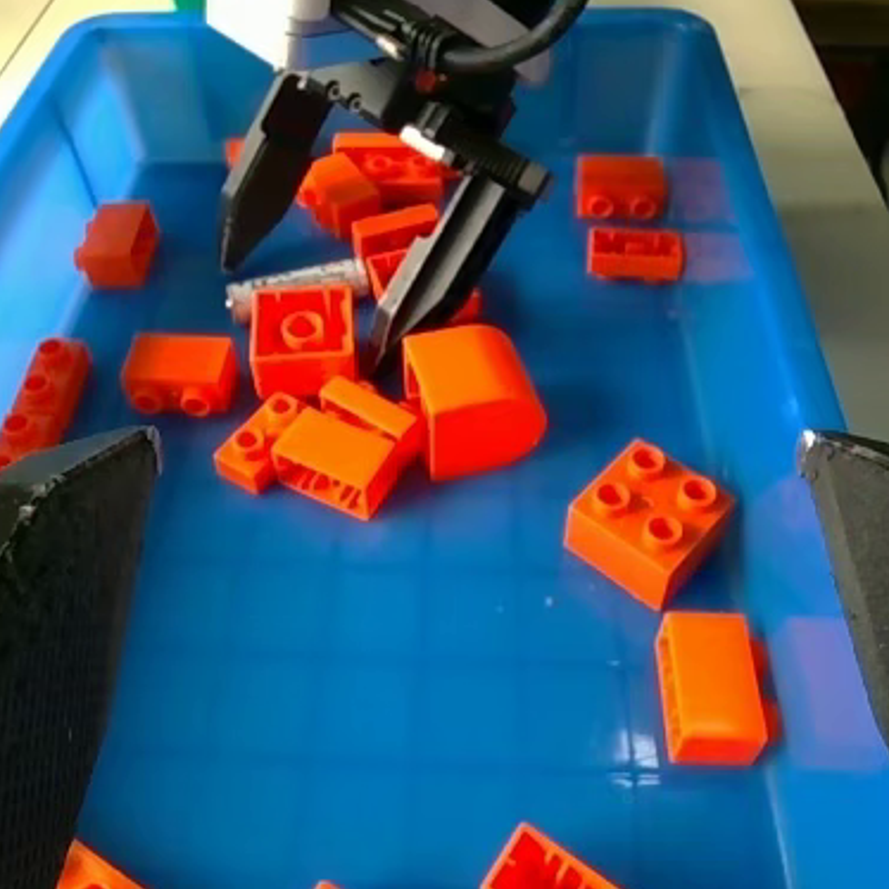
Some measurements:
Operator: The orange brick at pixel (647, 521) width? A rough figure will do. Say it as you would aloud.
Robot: Thirty-one millimetres.
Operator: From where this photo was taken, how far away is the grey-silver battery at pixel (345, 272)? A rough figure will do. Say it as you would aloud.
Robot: Three hundred millimetres.
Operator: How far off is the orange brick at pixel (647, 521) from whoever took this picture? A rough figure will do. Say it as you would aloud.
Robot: Two hundred twenty-two millimetres.
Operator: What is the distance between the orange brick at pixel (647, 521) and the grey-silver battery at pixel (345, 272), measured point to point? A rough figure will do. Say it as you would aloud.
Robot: One hundred twenty-nine millimetres.
